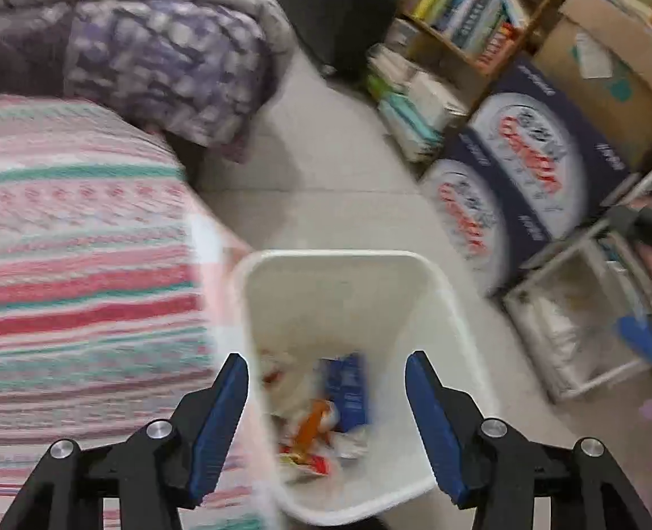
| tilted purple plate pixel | not in frame |
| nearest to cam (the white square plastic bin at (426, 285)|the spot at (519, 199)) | the white square plastic bin at (426, 285) |
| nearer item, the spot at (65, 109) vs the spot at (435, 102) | the spot at (65, 109) |
